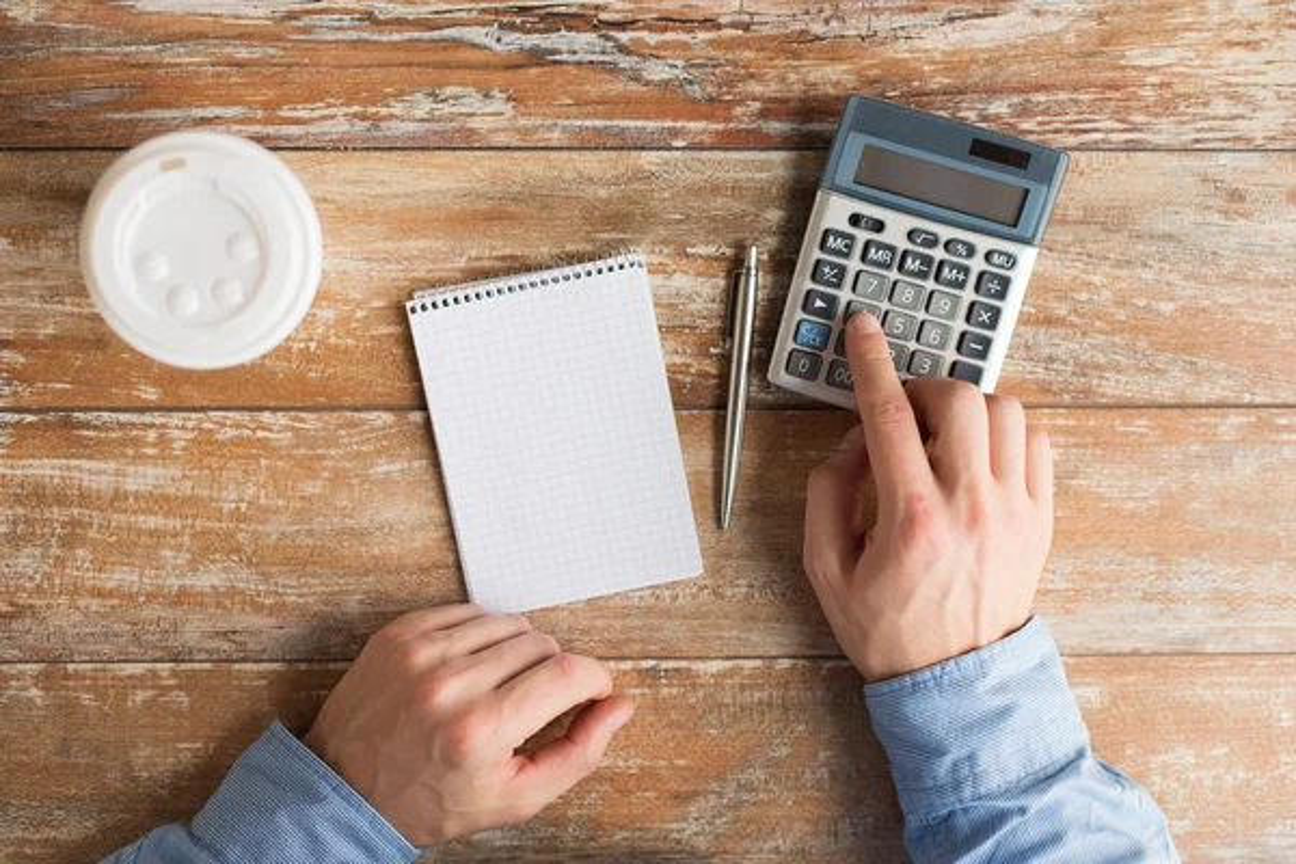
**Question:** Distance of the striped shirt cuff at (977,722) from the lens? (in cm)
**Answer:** 73.0

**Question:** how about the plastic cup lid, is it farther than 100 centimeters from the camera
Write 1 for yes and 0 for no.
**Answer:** 0

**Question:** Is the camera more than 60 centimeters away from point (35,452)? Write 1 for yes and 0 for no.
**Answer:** 1

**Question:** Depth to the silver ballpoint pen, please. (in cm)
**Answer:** 76.0

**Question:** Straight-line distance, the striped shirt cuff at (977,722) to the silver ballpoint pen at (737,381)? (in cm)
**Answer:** 17.7

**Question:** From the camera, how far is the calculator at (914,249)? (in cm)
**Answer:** 74.8

